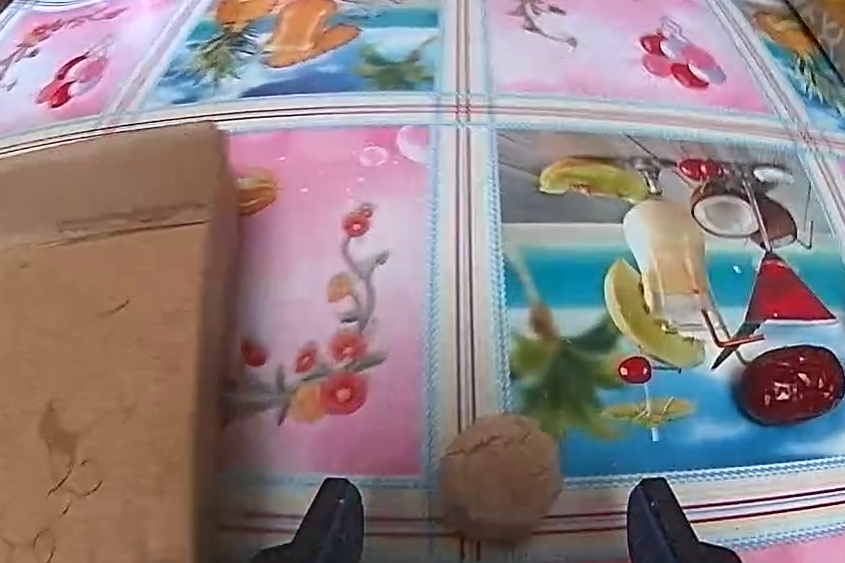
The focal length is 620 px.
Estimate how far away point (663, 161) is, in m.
0.212
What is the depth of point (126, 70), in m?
0.231
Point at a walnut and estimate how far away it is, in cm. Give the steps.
Pixel: (500, 478)
Edges: (468, 539), (528, 420)
Span in pixels = √((528 - 468)² + (539 - 420)²) = 133 px
Actual span ≈ 3.0 cm
Distance = focal length · actual span / span in pixels = 620 · 3.0 / 133 = 14.0 cm
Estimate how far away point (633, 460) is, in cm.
15.2
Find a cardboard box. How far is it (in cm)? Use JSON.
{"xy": [1, 418], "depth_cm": 13.6}
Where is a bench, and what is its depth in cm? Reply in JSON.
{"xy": [341, 298], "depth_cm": 17.2}
